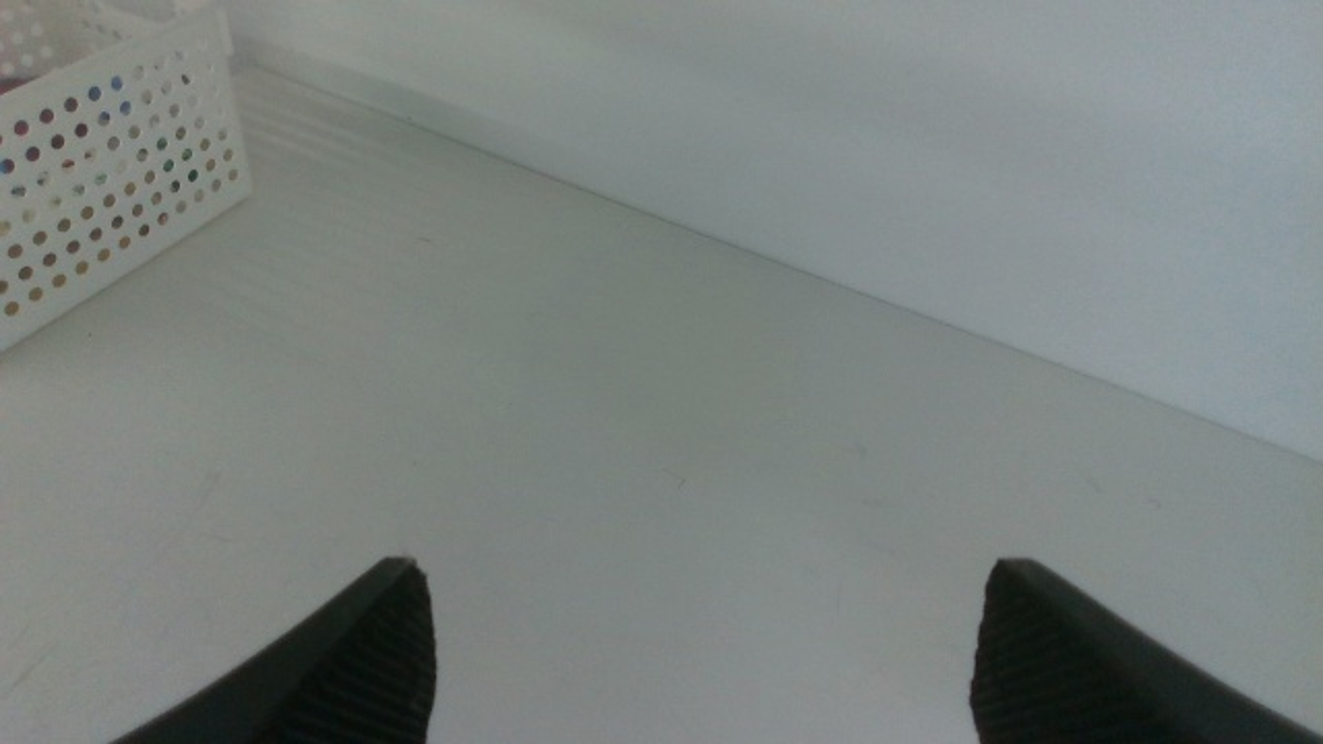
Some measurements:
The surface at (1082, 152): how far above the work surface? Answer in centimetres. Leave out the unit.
14.5
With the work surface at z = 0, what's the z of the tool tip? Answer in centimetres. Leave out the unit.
29.8
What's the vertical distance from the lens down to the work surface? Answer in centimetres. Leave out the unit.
40.2
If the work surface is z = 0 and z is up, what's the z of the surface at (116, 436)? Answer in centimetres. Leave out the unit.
0.0
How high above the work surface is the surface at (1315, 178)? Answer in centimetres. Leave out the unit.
16.7
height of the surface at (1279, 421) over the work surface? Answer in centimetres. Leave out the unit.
1.9
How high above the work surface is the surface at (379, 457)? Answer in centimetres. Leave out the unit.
0.0
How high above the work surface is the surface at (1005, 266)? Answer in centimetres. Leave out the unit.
5.9
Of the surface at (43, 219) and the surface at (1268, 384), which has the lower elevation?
surface at (1268, 384)
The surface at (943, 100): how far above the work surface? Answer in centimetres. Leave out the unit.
15.2
